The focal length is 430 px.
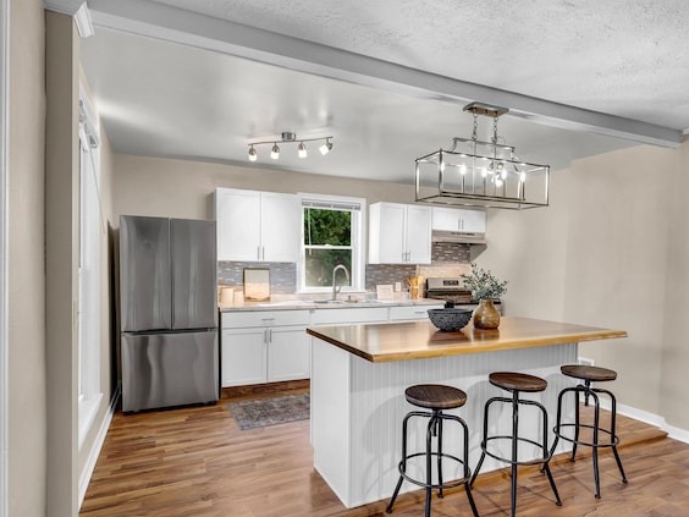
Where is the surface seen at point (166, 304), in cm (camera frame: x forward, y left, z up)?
(398, 164, -43)

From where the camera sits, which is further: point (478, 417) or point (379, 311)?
point (379, 311)

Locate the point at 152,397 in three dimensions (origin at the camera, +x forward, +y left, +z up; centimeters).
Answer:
(393, 175, -127)

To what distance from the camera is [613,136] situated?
3285 mm

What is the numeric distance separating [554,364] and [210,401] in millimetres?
3059

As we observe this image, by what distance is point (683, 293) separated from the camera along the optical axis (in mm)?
3513

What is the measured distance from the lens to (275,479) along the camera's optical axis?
8.91 feet

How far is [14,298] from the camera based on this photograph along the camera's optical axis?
4.60 feet

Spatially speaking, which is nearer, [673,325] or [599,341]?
[673,325]

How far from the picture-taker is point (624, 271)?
3959 millimetres

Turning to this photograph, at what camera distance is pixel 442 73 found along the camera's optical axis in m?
2.51

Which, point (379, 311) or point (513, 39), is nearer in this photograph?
point (513, 39)

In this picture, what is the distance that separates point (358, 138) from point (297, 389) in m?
2.69

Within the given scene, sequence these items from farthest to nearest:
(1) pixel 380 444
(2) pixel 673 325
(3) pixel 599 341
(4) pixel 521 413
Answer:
(3) pixel 599 341 → (2) pixel 673 325 → (4) pixel 521 413 → (1) pixel 380 444

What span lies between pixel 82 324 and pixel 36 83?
6.22ft

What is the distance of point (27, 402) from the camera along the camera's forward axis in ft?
5.03

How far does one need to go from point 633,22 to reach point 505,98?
0.86 meters

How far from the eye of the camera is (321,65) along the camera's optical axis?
224cm

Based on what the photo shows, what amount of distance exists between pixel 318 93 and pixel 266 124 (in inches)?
29.0

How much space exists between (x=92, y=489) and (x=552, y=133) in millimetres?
4244

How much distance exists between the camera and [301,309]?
185 inches

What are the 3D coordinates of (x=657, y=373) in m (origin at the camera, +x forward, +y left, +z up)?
(3.69, -2.73, -1.00)

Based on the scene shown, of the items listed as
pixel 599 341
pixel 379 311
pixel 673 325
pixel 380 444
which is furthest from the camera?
pixel 379 311
